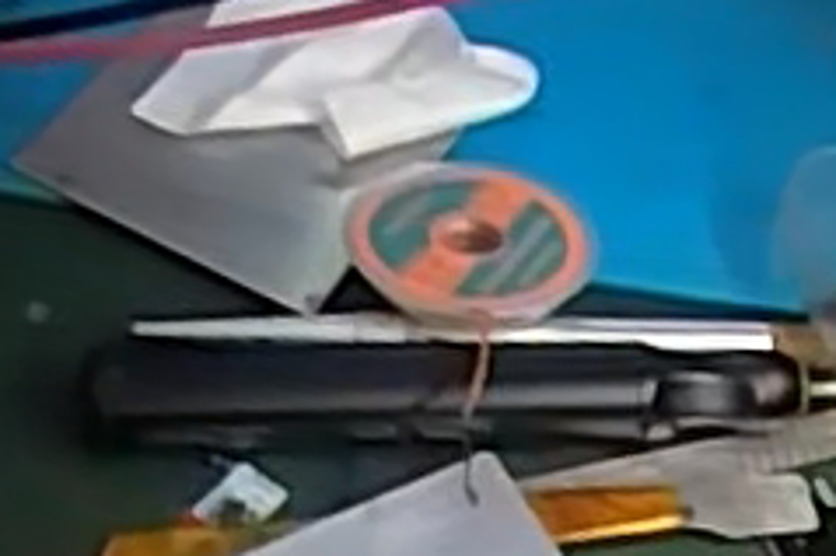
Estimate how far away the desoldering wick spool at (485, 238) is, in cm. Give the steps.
Edges: (347, 246), (593, 246)
True size ≈ 4.5 cm
Size in the image = 593 − 347 = 246 px
Focal length ≈ 2080 px
Distance = focal length × true size / size in the image = 2080 × 4.5 / 246 = 38.0 cm
